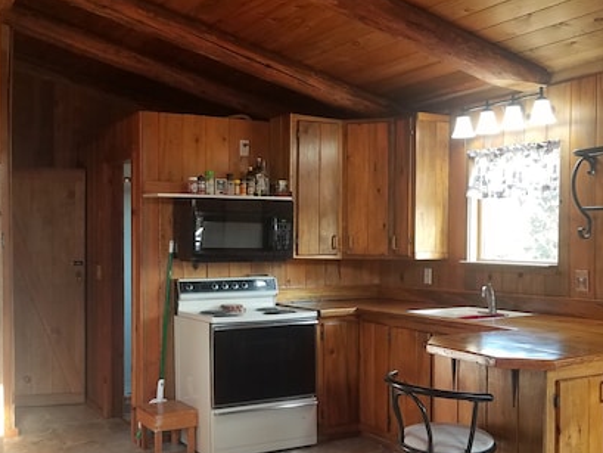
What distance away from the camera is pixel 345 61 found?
171 inches

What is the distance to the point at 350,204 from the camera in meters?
4.81

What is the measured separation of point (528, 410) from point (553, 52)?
203cm

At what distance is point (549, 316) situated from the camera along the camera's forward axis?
3840 mm

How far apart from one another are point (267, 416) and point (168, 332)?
0.85 metres

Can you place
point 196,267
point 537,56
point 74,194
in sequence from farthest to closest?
1. point 74,194
2. point 196,267
3. point 537,56

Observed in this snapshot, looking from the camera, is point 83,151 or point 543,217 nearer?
point 543,217

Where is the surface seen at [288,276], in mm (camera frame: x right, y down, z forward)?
(-97, 362, 4911)

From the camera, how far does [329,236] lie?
4.76 metres

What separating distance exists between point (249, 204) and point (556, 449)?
251cm

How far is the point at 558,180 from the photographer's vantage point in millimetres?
3918

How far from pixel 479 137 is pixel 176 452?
9.08ft

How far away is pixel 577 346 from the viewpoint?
280cm

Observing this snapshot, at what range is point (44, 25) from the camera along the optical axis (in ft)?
14.8

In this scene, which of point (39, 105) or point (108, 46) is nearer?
point (108, 46)

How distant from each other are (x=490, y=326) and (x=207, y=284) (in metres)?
1.88

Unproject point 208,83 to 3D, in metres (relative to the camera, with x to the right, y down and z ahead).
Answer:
(-0.69, -1.06, 5.04)

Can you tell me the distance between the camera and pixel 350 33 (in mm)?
3923

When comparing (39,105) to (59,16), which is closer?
(59,16)

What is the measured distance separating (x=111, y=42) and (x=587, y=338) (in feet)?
11.8

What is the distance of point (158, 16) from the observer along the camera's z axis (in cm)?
405

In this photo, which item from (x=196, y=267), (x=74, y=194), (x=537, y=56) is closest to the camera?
(x=537, y=56)

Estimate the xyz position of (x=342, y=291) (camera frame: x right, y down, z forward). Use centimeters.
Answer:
(31, 49, 514)
